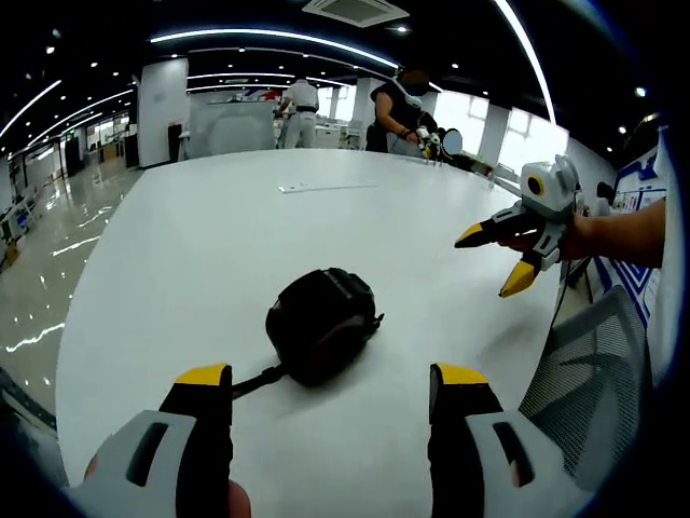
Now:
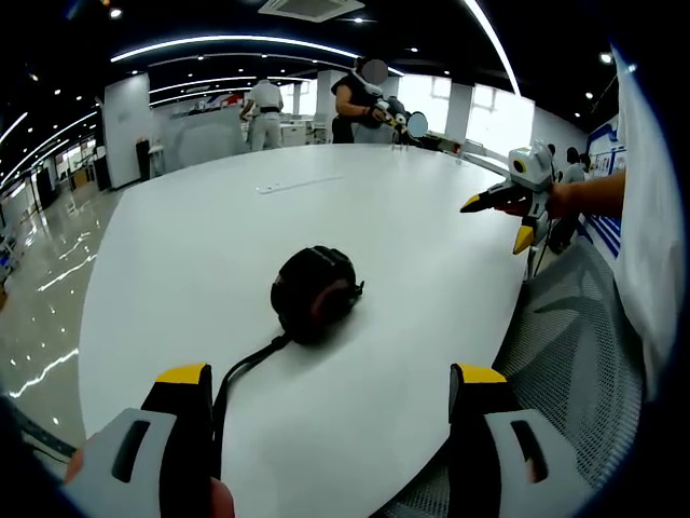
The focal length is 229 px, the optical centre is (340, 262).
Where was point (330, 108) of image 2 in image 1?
[366, 115]
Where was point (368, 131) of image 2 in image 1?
[403, 142]
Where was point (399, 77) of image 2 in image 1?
[437, 92]
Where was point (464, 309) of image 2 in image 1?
[489, 355]
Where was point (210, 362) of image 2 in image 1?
hidden
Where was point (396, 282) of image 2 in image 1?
[419, 315]
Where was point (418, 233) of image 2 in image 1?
[448, 259]
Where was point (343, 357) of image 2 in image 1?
[345, 402]
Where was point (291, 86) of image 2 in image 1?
[330, 90]
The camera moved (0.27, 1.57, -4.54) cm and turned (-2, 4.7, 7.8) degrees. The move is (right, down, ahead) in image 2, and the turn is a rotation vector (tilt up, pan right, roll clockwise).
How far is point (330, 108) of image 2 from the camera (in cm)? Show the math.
Same point in image 1: (366, 115)
Lens distortion: too large to triangulate
Estimated depth ≈ 503.7 cm
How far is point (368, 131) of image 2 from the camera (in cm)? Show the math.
Same point in image 1: (403, 142)
Lens distortion: too large to triangulate
Estimated depth ≈ 145.4 cm
